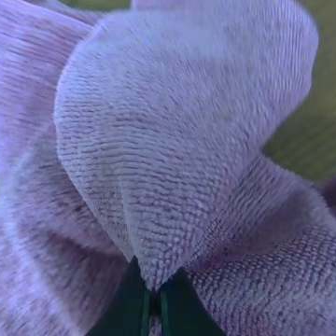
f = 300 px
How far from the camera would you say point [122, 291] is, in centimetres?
7.2 centimetres

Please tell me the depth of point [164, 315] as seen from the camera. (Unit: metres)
0.061 metres

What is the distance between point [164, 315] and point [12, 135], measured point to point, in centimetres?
12.5 centimetres

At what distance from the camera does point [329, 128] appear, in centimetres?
14.1 centimetres

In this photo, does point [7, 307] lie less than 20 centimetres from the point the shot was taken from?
Yes

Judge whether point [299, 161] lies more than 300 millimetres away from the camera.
No

